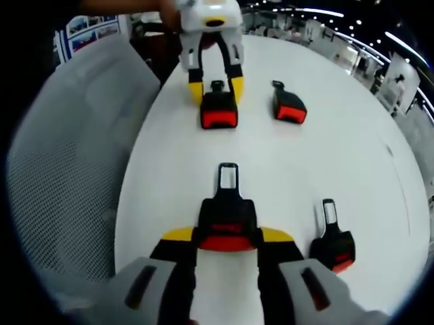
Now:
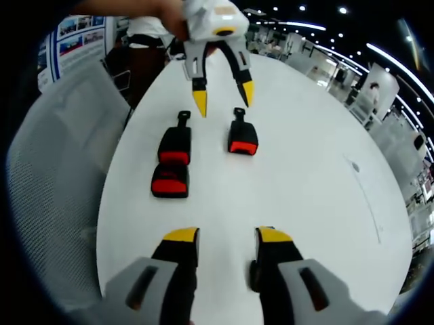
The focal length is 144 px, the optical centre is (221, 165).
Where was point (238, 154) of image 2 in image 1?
[286, 121]
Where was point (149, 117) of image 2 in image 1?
[182, 88]
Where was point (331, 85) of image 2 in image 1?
[354, 74]
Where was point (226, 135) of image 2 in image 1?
[270, 103]
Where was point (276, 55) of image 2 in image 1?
[297, 41]
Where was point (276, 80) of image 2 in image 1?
[304, 62]
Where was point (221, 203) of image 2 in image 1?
[275, 171]
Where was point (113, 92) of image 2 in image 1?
[140, 65]
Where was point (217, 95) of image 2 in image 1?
[251, 70]
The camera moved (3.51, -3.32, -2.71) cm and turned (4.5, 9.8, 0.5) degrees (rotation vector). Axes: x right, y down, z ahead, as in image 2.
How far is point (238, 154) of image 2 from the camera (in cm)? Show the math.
In image 1: (286, 121)
Lens distortion: too large to triangulate
Depth: about 25.3 cm
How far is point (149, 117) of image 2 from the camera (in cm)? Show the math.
In image 1: (182, 88)
Lens distortion: too large to triangulate
Depth: about 28.9 cm
